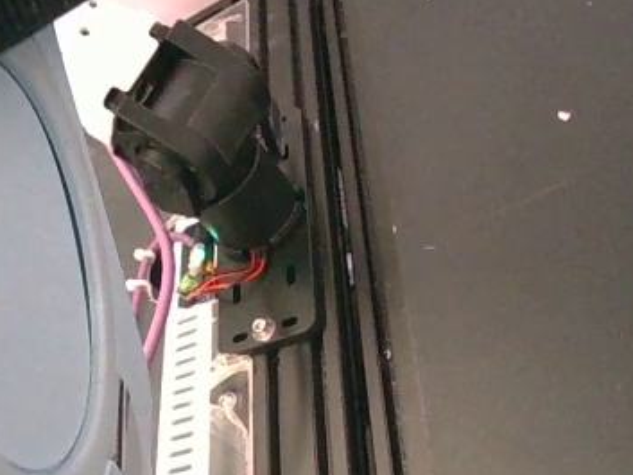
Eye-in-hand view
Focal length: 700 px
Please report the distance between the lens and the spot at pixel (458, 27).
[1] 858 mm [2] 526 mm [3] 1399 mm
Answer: 2
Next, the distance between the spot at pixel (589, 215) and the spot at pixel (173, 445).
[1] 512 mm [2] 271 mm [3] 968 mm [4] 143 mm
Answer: 2
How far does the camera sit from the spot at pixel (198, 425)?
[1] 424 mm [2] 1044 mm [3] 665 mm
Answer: 1
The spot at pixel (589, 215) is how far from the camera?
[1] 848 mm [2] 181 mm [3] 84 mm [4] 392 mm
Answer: 4
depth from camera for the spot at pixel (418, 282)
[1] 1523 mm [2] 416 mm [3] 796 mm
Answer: 2
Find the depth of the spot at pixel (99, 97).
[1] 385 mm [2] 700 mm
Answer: 1
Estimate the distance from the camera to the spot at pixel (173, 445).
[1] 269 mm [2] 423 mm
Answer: 2
